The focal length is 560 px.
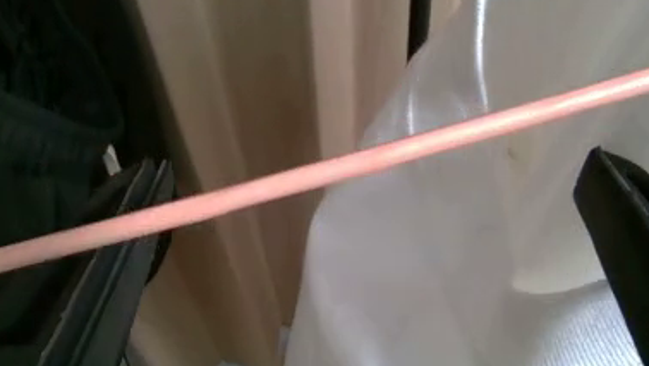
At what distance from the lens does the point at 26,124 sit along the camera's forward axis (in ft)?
1.02

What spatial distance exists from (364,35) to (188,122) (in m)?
0.28

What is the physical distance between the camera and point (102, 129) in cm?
36.9

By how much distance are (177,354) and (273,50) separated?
0.65 m

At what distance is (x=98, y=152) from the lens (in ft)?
1.20

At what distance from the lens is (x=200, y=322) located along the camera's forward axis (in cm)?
114.4

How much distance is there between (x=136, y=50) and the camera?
0.57 meters

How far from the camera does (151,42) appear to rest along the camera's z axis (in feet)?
2.02

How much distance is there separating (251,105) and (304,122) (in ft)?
0.32

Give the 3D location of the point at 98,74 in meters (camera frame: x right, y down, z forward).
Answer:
(-0.158, -0.076, 0.393)

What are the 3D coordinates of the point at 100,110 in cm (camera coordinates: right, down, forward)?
(-15.4, -4.9, 38.6)

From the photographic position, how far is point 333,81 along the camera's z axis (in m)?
0.84

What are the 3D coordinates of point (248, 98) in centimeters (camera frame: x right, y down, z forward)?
(-11.0, -12.1, 81.3)

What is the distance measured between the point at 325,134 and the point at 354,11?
0.22 meters

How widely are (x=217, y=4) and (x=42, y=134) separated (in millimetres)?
423

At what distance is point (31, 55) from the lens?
39.6 cm

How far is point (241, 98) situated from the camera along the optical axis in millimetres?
810
